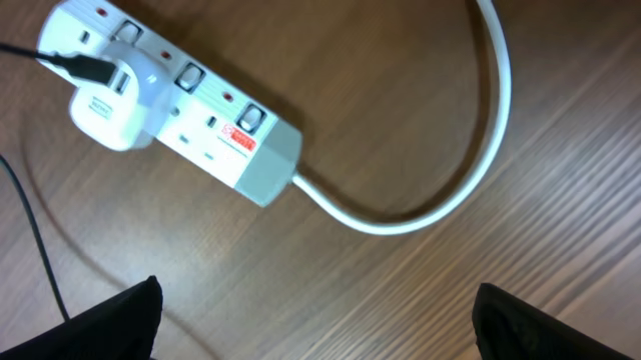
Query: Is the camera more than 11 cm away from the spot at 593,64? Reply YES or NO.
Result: YES.
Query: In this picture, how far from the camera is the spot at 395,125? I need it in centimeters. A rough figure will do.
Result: 26 cm.
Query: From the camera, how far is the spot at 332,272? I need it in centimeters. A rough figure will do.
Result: 29 cm.
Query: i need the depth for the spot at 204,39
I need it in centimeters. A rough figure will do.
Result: 26 cm.
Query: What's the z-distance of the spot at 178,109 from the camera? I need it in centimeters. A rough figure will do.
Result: 24 cm.
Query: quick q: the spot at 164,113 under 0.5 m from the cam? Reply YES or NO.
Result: YES.
